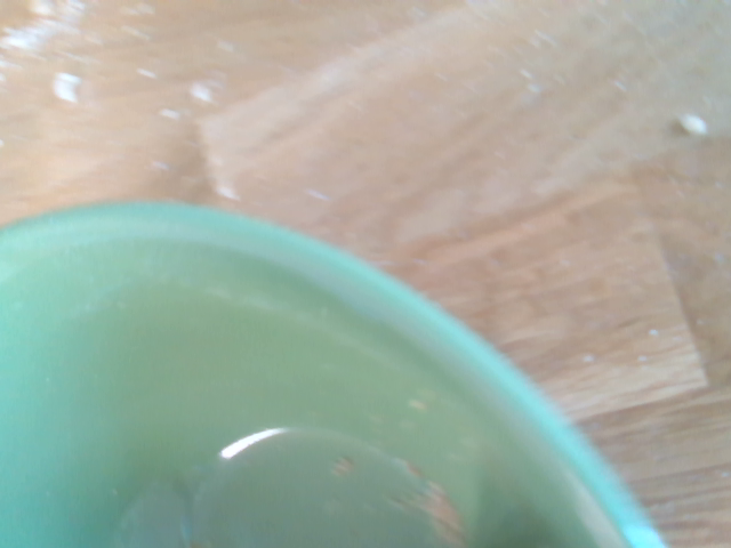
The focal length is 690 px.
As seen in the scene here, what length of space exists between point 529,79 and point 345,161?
0.155 ft

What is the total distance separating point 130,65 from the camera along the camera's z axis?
194mm

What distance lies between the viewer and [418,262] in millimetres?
164

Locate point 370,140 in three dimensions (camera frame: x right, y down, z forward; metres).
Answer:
(0.001, -0.031, 0.170)

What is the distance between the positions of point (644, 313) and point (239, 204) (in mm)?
101

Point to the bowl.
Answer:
[227,378]

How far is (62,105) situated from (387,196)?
10.2cm

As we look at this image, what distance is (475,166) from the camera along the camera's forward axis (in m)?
0.16

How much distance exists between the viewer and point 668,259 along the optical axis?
0.15 metres

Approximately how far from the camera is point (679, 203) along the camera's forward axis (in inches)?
5.80

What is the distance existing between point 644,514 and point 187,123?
0.14 m

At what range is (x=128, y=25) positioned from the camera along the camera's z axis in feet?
0.64

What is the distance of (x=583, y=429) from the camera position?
15.0 cm

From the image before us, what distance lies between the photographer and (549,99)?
15.7 cm

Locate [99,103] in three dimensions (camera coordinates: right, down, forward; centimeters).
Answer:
(-7.5, -4.6, 19.6)
